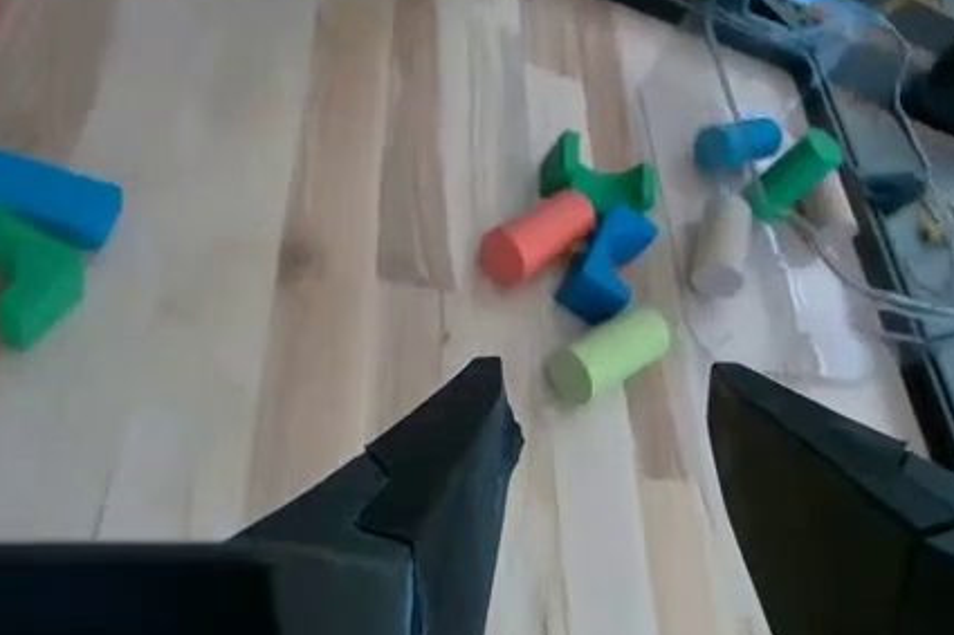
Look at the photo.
(1) Would turning the camera left swing it away from or toward the blue cylinder at (732,142)?
Options: toward | away from
Solution: away from
(2) To back off from the blue cylinder at (732,142), should the gripper head right or left in the camera's view?
Options: left | right
Solution: left
(3) To drag a selection box from the center of the green cylinder at (629,342) to the center of the blue cylinder at (732,142) in top-origin pixel coordinates, would the y displacement be negative or positive?
Options: negative | positive
Solution: negative
